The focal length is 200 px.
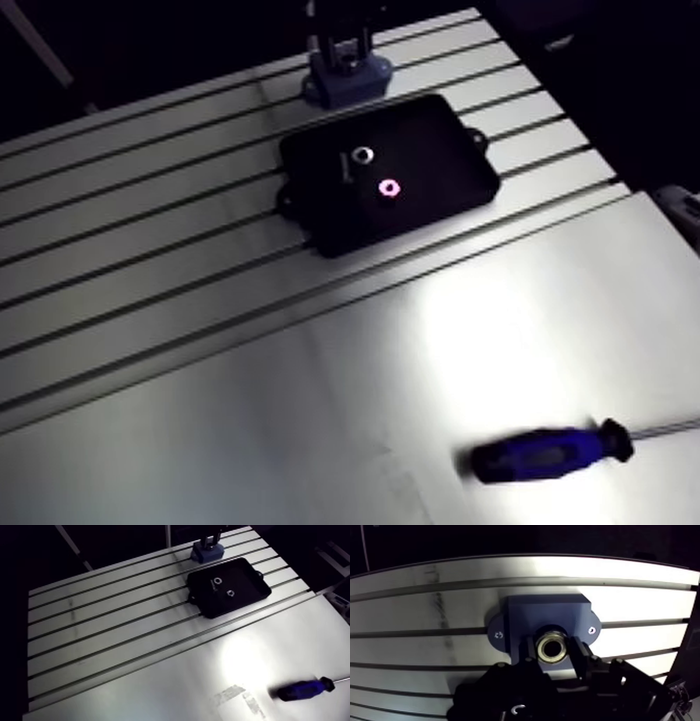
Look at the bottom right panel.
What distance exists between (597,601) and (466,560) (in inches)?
5.38

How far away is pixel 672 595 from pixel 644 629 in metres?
0.060

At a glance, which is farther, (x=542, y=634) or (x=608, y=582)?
(x=608, y=582)

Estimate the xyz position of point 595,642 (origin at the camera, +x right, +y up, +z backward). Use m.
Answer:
(0.090, -0.020, -0.220)

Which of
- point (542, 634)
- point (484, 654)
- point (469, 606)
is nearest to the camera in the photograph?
point (542, 634)

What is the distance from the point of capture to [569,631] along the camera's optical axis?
18.2cm

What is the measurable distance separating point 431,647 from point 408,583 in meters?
0.077

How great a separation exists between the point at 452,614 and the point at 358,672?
20.1 cm

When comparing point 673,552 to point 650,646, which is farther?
point 650,646

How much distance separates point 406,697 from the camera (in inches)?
9.91

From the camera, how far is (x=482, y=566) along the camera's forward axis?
0.175 m

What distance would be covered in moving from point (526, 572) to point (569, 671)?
0.135m

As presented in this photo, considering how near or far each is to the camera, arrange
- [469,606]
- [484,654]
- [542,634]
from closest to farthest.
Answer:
[542,634], [469,606], [484,654]

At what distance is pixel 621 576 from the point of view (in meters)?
0.185

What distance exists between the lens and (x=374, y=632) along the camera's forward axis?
20.6 cm

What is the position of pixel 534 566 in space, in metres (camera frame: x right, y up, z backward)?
(0.015, 0.054, -0.178)

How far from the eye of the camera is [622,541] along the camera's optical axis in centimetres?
17.1

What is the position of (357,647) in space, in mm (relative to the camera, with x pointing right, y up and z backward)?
(-220, -30, -209)

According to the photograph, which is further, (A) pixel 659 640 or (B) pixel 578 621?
(A) pixel 659 640

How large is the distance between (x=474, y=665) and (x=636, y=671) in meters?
0.178

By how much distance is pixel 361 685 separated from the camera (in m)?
0.241

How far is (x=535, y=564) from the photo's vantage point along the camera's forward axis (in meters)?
0.178

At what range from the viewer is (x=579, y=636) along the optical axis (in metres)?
0.187
